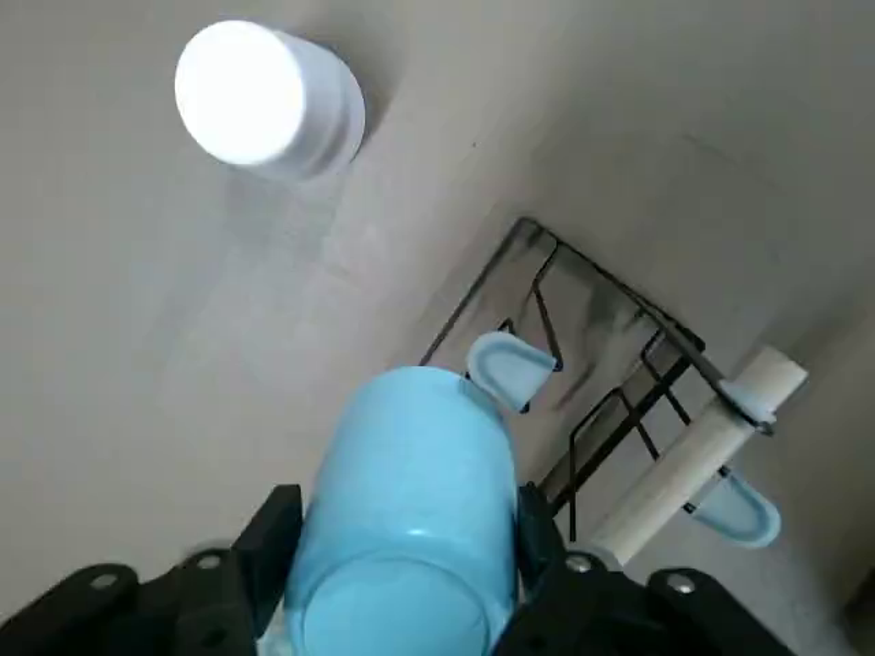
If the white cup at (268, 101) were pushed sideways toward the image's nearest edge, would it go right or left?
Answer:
left
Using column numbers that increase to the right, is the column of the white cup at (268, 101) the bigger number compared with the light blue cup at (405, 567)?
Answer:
no
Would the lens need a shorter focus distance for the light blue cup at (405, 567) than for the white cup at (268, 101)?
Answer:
yes
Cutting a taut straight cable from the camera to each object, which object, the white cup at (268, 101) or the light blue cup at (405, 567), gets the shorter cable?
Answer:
the light blue cup
